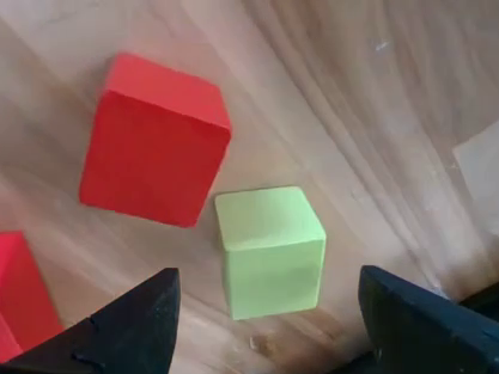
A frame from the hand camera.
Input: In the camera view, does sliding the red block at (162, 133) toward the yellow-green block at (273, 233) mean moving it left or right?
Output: right
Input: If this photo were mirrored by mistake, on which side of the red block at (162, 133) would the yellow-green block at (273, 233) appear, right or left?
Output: left
